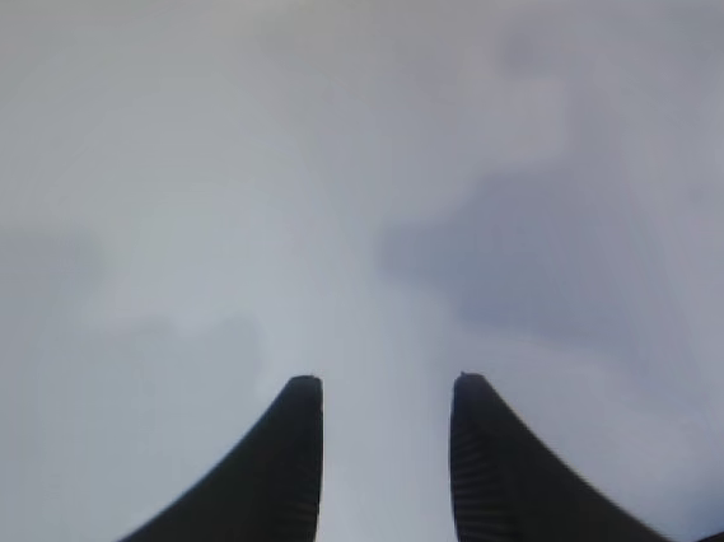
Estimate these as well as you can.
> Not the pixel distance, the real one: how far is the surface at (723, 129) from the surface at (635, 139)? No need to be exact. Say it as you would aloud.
Four centimetres.
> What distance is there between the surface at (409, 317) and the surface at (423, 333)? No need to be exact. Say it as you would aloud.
One centimetre.
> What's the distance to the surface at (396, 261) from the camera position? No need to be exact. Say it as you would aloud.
Twenty-six centimetres.
